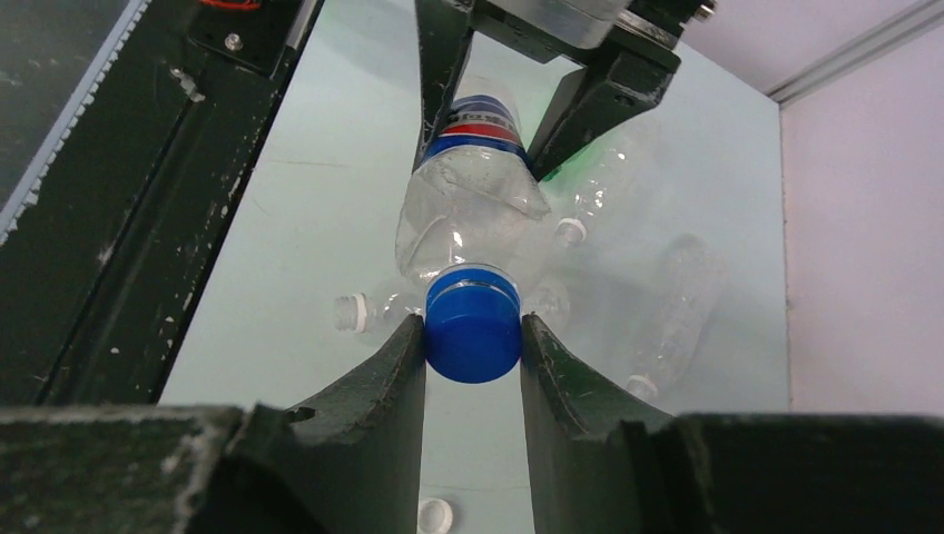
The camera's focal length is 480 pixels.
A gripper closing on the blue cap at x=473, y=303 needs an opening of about 1.1 inches.
